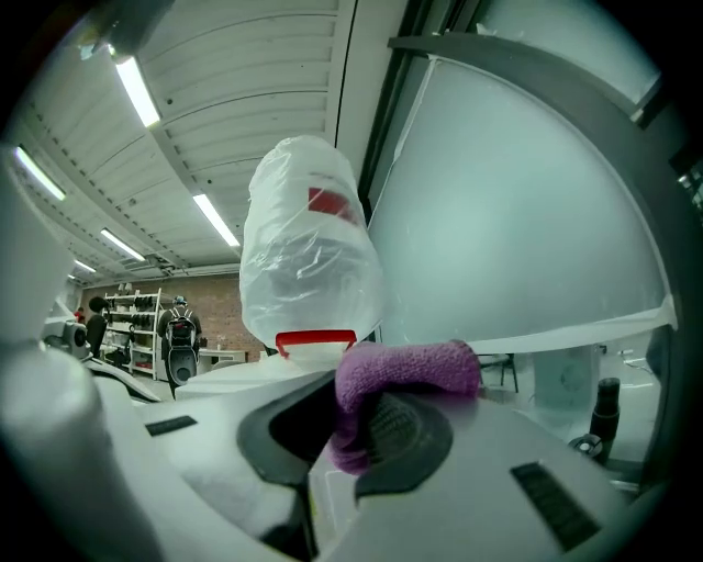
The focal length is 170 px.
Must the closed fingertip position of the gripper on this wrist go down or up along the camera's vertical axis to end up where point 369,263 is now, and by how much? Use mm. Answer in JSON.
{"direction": "up", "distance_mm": 85}

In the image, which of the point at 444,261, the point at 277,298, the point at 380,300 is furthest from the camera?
the point at 444,261

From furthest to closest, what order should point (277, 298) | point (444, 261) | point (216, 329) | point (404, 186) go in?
1. point (216, 329)
2. point (404, 186)
3. point (444, 261)
4. point (277, 298)

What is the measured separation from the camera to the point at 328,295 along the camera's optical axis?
0.207m

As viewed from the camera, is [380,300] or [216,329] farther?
[216,329]

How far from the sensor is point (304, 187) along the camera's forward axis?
0.789 feet

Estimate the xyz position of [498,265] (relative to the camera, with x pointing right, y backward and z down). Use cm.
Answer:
(44.5, -40.8, -6.7)

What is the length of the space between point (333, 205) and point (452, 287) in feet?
1.948

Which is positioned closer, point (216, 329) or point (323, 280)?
point (323, 280)

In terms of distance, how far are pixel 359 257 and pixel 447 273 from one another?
57.2 cm

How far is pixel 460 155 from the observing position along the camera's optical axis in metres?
0.463

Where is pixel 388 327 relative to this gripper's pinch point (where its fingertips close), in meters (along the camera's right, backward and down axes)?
(0.305, -1.218, 0.282)

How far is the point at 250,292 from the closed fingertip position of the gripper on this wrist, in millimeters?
174

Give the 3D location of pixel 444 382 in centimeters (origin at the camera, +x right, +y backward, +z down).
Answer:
(4.9, -7.4, 5.0)

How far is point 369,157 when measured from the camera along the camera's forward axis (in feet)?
4.677

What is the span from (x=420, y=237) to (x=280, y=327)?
84.4 cm

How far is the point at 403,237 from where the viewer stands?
101.5 cm

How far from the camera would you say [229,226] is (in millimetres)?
2063

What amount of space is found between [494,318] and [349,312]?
50.1 cm

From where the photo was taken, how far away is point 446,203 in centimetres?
60.2

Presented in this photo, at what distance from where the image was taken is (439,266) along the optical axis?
0.695 metres

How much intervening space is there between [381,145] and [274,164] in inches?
61.65

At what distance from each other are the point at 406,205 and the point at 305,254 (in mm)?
937

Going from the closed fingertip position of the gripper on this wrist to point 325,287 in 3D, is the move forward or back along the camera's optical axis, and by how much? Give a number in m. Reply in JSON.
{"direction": "forward", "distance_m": 0.100}

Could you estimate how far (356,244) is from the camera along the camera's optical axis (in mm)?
239

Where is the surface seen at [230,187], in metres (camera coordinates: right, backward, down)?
(-1.645, -1.753, -1.352)

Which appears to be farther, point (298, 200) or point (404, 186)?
point (404, 186)
